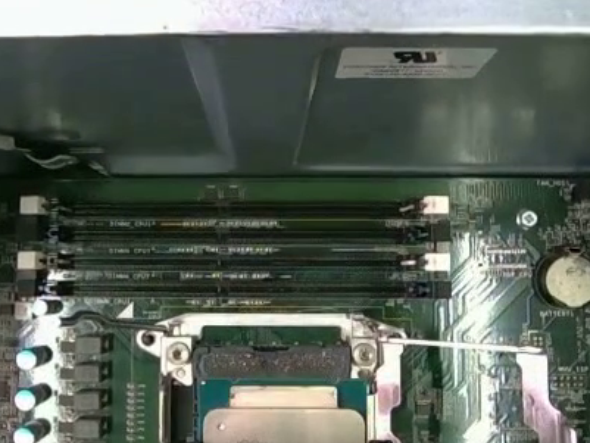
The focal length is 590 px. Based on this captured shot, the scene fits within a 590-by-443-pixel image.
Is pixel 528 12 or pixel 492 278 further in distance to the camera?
pixel 492 278

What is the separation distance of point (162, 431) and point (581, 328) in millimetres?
163

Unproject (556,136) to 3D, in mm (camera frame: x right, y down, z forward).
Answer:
(79, -26, 183)

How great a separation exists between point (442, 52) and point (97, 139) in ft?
0.36

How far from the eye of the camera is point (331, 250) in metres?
0.23

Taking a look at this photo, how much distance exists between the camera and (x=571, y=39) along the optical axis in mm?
86

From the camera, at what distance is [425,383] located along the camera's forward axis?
0.734 ft

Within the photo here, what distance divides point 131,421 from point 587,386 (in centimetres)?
17.4

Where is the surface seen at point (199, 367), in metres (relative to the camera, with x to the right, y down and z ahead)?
(-0.036, 0.055, 0.216)

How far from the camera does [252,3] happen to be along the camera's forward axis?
0.264 feet

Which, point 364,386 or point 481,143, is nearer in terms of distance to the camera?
point 364,386

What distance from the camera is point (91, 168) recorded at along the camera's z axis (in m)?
0.22

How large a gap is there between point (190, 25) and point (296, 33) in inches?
0.58

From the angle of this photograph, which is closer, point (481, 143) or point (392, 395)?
point (481, 143)

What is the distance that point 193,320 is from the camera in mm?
220

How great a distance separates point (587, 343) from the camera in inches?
9.03

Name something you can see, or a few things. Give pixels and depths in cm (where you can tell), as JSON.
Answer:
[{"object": "thin lever wire", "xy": [465, 345]}, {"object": "case wall", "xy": [252, 99], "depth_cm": 14.3}]

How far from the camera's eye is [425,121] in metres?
0.17
